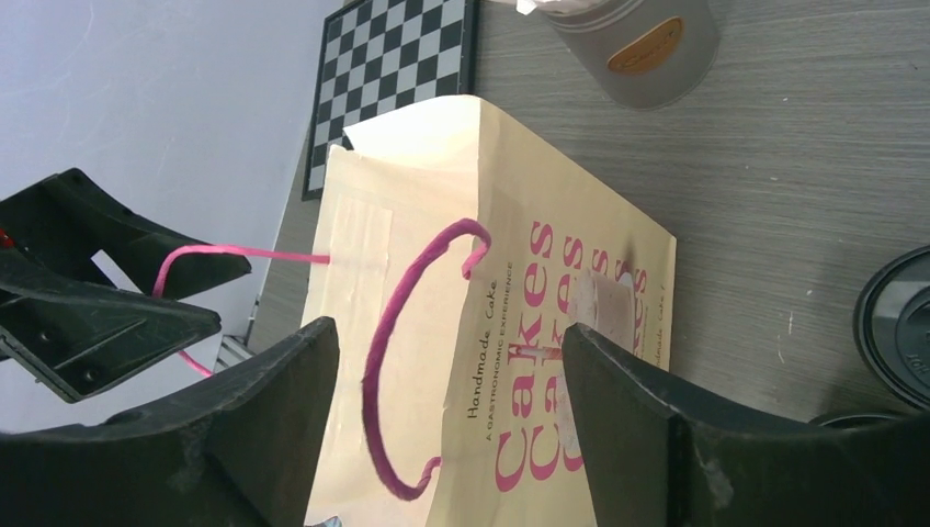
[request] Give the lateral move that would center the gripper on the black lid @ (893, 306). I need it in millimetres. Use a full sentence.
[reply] The side offset from the fingertips to the black lid @ (893, 306) works out to 222 millimetres to the right.
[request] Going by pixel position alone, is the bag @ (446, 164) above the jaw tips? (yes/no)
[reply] Yes.
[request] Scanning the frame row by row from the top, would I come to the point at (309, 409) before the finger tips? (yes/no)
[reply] No.
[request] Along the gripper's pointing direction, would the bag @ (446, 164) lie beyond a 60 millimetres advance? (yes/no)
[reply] Yes.
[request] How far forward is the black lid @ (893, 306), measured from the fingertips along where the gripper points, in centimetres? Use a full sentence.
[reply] Looking down the gripper's axis, the fingertips are behind the black lid @ (893, 306) by 5.5 centimetres.
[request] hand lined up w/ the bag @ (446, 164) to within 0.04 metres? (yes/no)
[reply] Yes.
